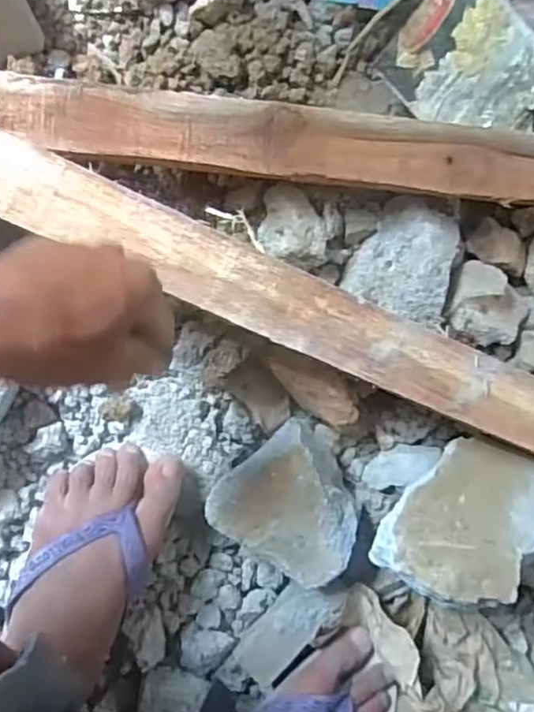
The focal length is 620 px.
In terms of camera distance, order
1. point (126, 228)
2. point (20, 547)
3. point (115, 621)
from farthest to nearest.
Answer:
point (20, 547), point (115, 621), point (126, 228)

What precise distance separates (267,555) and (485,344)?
25.5 centimetres

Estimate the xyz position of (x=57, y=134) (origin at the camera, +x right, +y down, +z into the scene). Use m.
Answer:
(-0.153, -0.162, 0.438)

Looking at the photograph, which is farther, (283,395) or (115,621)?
(283,395)

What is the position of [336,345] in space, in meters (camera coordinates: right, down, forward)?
(0.048, -0.008, 0.448)

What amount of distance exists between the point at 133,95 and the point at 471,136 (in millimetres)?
255

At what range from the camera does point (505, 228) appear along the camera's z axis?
1.806 ft

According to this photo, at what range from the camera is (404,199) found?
0.528 meters

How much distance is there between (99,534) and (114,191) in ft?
0.865

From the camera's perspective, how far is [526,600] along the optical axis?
0.627 meters

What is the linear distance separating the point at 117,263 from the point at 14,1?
11.92 inches

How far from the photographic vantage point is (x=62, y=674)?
326 millimetres

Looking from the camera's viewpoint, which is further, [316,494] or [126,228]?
[316,494]

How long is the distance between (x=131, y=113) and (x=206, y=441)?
0.275 meters

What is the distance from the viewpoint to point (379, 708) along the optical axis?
1.849 feet

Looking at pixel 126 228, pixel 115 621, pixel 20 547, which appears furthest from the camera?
pixel 20 547

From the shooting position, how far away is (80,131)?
0.440 m

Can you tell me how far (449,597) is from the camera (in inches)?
19.13

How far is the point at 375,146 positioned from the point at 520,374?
202mm

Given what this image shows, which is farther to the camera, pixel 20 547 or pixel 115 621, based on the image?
pixel 20 547

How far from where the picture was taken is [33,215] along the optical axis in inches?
15.62

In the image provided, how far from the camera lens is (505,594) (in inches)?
19.48

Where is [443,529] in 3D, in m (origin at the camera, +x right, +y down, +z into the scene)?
(0.136, 0.135, 0.501)
